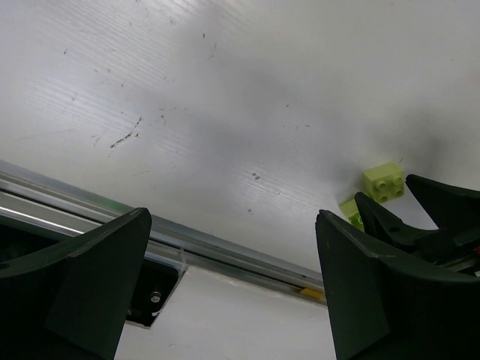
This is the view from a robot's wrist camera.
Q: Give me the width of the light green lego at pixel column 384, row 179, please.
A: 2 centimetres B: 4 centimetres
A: B
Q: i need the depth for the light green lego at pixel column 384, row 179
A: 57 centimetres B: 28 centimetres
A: B
